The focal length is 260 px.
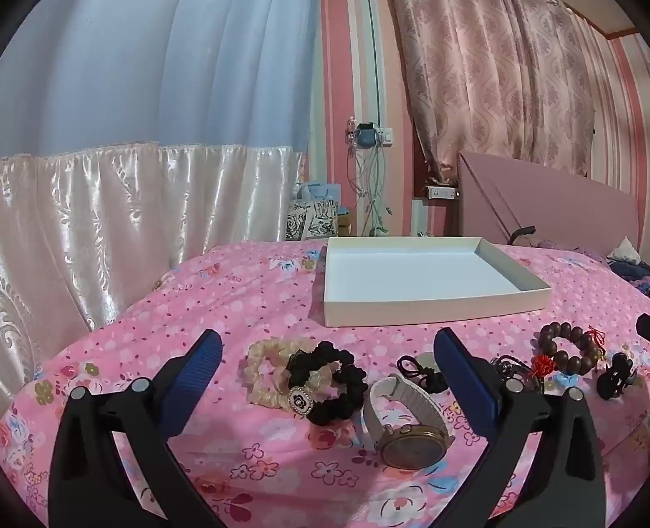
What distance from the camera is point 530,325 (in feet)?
0.81

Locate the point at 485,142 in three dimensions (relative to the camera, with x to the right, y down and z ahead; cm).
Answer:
(84.6, -63.3, 105.8)

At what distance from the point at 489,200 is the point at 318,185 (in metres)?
0.86

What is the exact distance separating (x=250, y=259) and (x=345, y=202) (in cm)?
90.6

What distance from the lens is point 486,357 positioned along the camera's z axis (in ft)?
0.70

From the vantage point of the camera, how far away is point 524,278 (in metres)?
0.32

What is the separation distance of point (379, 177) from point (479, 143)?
595mm

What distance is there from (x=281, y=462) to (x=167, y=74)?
1.740 ft

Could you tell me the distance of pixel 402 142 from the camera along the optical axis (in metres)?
1.13

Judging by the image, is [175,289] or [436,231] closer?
[175,289]

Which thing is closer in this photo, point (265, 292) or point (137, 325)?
point (137, 325)

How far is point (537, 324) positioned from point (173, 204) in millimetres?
619

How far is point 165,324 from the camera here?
26.5 cm

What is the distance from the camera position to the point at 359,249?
1.569ft

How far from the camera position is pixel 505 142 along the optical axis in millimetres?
1014

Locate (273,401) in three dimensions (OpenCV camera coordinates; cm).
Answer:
(-4.0, 10.7, 17.8)

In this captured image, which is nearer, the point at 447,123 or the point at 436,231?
the point at 447,123

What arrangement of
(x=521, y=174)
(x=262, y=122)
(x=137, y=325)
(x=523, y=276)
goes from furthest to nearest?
(x=521, y=174) → (x=262, y=122) → (x=523, y=276) → (x=137, y=325)

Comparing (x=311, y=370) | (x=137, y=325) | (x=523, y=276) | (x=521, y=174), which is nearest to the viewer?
(x=311, y=370)

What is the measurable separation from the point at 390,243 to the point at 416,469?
394 millimetres

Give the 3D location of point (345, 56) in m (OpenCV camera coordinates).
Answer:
(0.105, -1.047, 0.994)

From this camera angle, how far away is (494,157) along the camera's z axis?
1.03m

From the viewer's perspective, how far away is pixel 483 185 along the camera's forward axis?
1.06 metres
